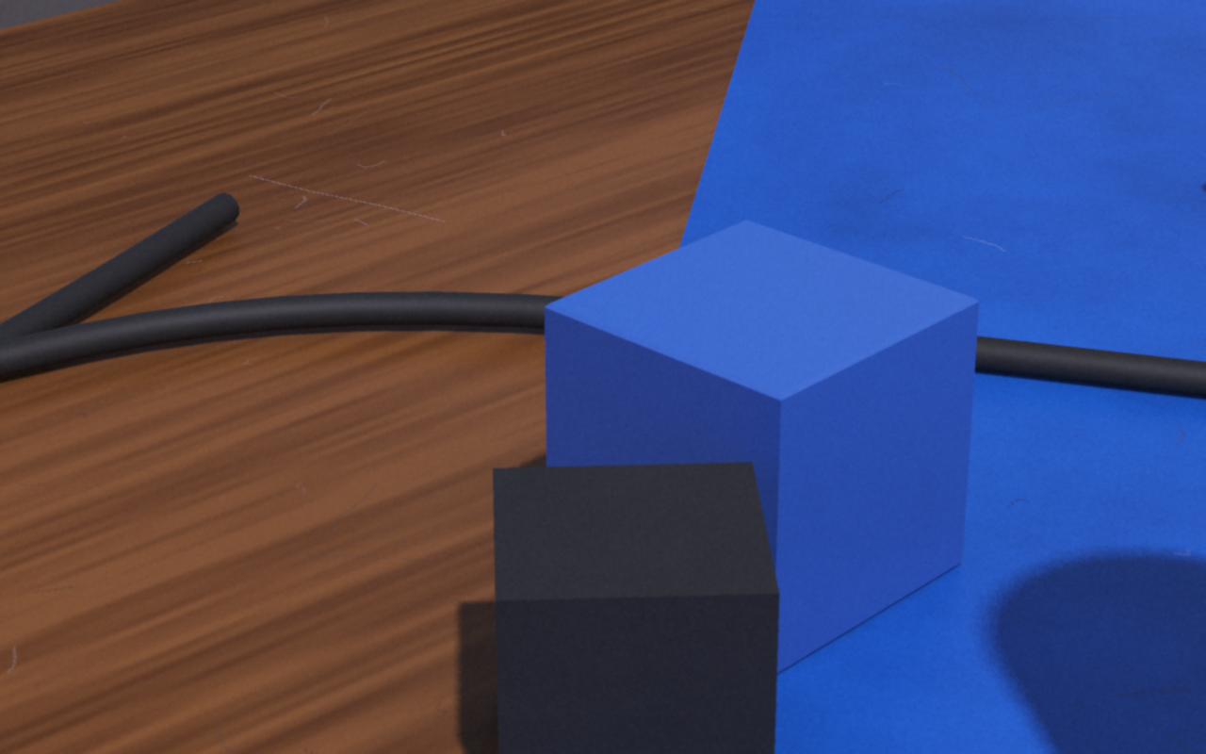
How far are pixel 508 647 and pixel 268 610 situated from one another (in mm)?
83

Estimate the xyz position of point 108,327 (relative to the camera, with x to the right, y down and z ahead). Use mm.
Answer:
(-95, -9, 512)

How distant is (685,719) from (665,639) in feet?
0.043

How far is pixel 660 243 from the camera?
567 millimetres

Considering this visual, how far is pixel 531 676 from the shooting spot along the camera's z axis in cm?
36.1

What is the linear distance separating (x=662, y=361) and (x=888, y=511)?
0.150 feet

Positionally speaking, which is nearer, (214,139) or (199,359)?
(199,359)

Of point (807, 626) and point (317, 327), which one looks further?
point (317, 327)

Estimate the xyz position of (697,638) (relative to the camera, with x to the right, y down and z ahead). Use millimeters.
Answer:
(13, 35, 360)

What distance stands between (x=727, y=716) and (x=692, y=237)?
0.216 m

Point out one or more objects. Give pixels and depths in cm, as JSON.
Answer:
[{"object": "cube", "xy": [634, 610], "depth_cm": 35.7}]

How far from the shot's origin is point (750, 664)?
1.187 ft

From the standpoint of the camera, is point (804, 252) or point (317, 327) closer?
point (804, 252)

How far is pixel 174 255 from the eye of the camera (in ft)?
1.818

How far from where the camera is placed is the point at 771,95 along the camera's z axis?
25.48 inches

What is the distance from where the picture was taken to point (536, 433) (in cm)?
48.7

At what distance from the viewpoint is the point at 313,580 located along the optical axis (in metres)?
0.439

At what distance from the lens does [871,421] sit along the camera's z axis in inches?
16.04
